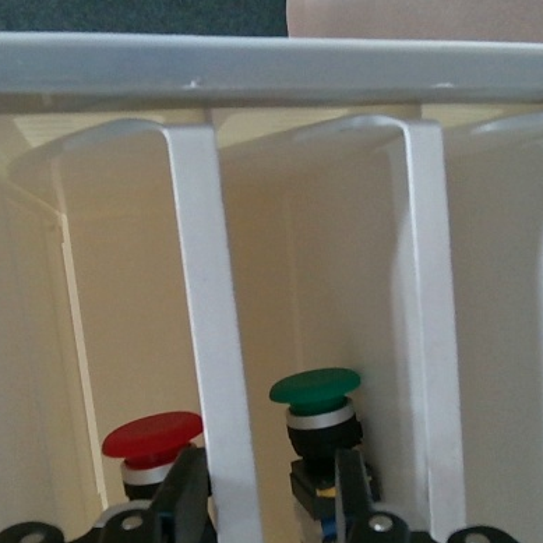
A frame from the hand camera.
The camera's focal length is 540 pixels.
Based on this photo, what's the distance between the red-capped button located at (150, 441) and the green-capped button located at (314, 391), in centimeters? 6.6 cm
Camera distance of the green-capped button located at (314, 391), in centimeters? 21.8 cm
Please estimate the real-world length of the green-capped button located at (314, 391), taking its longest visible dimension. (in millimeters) 36 mm
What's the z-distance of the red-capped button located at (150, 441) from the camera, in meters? 0.202 m
